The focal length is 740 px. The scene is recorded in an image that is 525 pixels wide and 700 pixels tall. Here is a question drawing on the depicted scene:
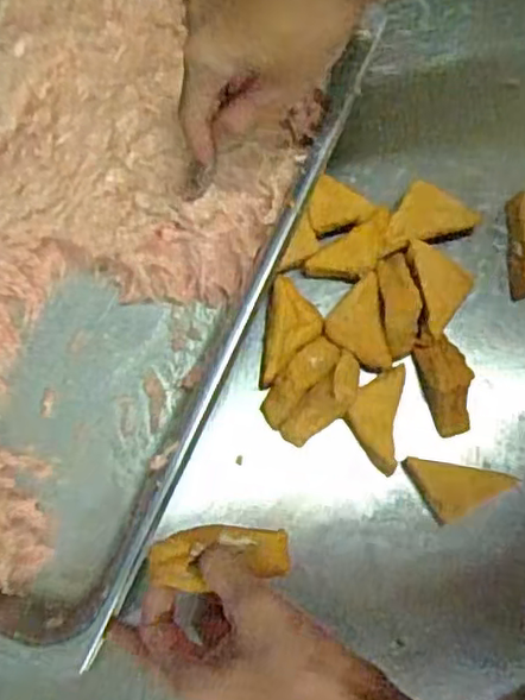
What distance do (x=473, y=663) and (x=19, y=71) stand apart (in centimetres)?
57.5

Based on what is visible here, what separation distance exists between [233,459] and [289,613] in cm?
19.5

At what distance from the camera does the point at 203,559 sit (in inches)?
17.02

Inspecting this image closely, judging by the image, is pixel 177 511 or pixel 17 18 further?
pixel 17 18

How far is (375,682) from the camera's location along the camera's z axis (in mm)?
371

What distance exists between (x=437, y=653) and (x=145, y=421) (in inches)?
10.96

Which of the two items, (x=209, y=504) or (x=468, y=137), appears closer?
(x=209, y=504)

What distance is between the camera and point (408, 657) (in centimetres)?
54.4

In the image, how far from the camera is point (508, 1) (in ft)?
2.14

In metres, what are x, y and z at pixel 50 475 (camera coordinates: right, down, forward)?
(-0.161, 0.096, 0.563)

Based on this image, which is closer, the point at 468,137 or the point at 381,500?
the point at 381,500

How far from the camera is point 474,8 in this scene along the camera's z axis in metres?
0.66

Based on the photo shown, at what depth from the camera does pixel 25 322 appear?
598mm

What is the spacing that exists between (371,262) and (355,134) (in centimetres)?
12.2

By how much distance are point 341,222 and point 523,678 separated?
366 mm

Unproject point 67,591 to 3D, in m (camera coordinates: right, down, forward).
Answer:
(-0.140, 0.173, 0.528)

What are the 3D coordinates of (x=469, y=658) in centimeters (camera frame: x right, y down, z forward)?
(15.3, 22.8, 54.3)

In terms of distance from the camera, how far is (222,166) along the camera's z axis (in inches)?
22.31

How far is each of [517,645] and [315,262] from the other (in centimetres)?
32.5

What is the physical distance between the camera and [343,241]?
58.6cm

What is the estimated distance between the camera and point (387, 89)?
2.108 ft
